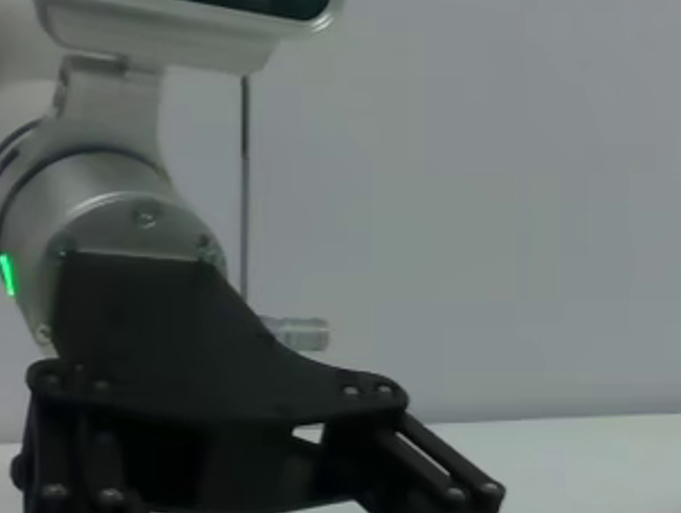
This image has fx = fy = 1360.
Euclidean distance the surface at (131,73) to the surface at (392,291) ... 0.45 metres
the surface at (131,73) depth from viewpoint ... 0.44 metres
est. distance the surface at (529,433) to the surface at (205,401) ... 0.51 metres
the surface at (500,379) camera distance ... 0.88 metres
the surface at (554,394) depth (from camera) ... 0.88 metres
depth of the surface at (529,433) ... 0.83 metres
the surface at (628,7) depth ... 0.86 metres
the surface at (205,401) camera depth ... 0.35 metres
